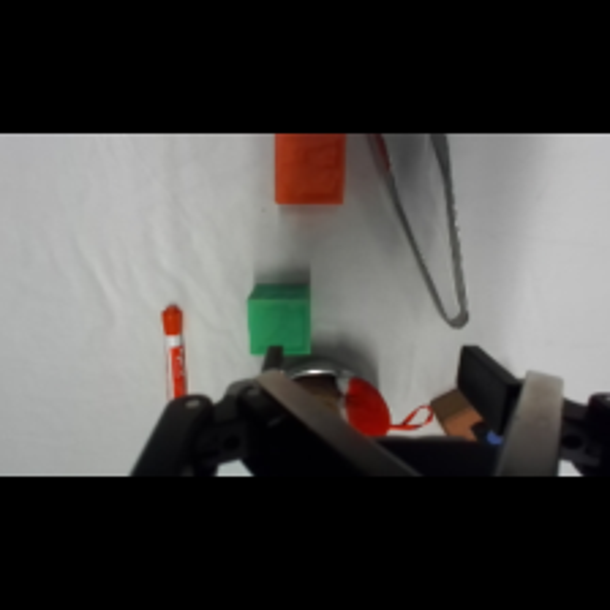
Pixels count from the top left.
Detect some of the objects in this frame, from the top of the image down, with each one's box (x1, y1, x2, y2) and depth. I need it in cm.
metal tongs: [370, 133, 468, 330], 32.5 cm
orange cube: [275, 133, 346, 204], 26.4 cm
green cube: [248, 283, 310, 357], 29.6 cm
red marker: [163, 305, 188, 400], 34.1 cm

